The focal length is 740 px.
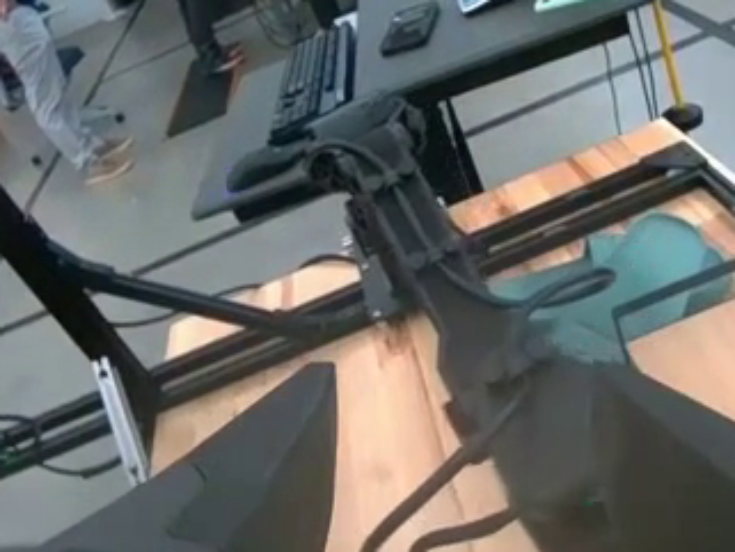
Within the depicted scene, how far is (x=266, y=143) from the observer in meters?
1.255

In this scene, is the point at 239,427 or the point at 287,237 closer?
the point at 239,427

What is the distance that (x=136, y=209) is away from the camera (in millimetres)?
3748

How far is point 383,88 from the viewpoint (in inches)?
43.11

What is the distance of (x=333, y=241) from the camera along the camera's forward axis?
2784mm

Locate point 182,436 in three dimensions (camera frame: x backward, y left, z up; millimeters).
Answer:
(-890, 217, -188)

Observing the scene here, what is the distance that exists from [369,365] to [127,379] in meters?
0.295

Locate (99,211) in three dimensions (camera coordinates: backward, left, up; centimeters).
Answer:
(-391.8, 138.6, 33.6)

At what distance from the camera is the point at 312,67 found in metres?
1.384

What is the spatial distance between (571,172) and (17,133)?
505.4 cm

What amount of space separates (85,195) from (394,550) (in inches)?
155.56

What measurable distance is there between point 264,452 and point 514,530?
58.8 cm

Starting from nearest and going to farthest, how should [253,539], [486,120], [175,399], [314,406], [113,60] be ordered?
[253,539] → [314,406] → [175,399] → [486,120] → [113,60]

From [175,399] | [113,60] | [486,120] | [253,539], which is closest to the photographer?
[253,539]

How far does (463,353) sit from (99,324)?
1.864ft

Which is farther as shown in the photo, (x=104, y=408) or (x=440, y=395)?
(x=104, y=408)

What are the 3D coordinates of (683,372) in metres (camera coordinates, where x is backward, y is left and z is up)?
(-0.490, -0.213, -0.065)

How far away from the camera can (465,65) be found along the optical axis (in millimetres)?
1056

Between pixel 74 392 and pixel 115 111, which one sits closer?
pixel 74 392

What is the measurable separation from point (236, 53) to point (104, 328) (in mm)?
4354

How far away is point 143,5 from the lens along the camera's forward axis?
656.1 cm

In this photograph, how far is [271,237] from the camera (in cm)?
301.0

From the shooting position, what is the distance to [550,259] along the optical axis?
865 millimetres
